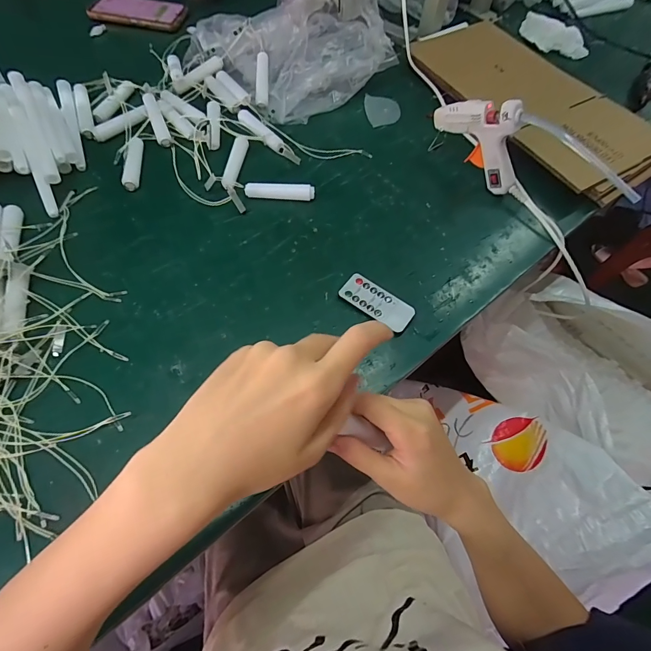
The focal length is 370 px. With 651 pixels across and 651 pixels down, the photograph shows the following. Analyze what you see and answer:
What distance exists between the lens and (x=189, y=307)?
0.41 meters

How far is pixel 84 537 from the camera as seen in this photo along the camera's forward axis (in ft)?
0.59

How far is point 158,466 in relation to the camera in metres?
0.17

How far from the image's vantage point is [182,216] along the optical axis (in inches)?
18.65

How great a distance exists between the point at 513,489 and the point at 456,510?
36.6 centimetres

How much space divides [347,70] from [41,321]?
551 mm

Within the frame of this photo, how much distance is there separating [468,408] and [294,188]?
0.49m

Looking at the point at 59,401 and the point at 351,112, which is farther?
the point at 351,112

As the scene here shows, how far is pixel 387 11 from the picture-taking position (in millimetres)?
705

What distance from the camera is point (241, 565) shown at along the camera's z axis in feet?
1.80

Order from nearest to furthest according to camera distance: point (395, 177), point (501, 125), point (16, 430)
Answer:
1. point (16, 430)
2. point (501, 125)
3. point (395, 177)

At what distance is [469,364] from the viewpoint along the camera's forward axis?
2.422ft

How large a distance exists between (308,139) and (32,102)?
1.228 ft

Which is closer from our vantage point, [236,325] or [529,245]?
[236,325]

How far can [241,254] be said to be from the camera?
44.8cm

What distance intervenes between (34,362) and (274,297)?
0.823ft

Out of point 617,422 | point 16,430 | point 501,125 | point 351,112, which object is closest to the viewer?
point 16,430

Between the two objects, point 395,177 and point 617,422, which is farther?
point 617,422

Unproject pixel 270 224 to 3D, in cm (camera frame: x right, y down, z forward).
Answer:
(-7.1, -13.0, 47.1)

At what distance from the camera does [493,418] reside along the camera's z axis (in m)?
0.63

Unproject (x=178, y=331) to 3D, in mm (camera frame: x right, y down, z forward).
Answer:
(-160, 6, 398)

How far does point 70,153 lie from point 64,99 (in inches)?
4.95

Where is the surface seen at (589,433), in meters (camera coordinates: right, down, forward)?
(0.398, 0.163, 0.555)
